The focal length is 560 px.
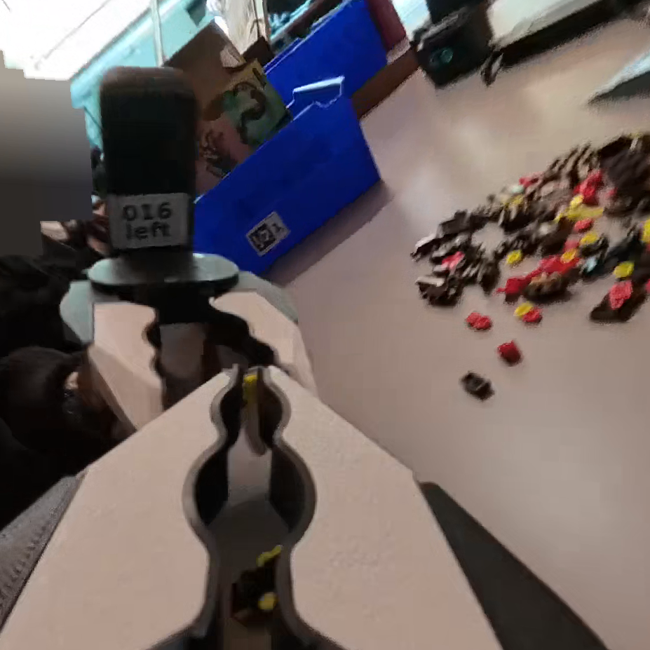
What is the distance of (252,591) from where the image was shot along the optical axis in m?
0.232

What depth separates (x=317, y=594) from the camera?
70mm

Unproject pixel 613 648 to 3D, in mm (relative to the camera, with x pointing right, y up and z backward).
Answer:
(83, -97, -163)

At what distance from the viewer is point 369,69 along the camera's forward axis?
3.230 feet

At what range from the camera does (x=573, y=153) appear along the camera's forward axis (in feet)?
1.411

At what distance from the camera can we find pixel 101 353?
0.646ft

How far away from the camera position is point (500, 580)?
0.248 ft

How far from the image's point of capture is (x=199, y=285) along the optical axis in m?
0.261

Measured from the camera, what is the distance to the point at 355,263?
1.657 feet

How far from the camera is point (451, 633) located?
6.6cm

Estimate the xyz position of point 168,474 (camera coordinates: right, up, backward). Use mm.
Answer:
(-27, -26, -89)
